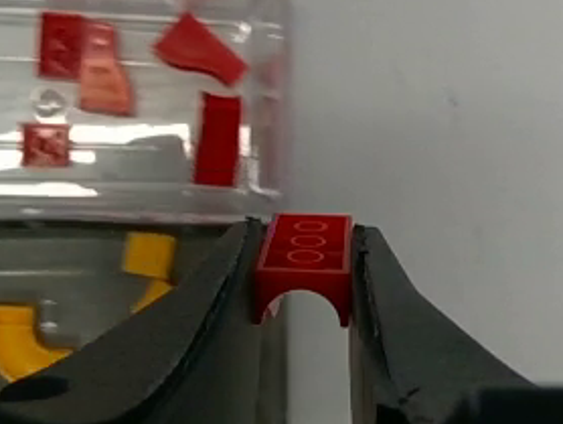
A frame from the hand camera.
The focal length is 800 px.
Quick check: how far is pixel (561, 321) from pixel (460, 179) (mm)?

~78 mm.

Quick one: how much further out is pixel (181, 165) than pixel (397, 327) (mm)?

~213 mm.

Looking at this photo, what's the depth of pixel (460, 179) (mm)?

~331 mm.

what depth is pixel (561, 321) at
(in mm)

~343 mm.

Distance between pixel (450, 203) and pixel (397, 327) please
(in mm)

~243 mm.

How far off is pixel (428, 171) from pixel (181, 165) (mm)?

~101 mm.

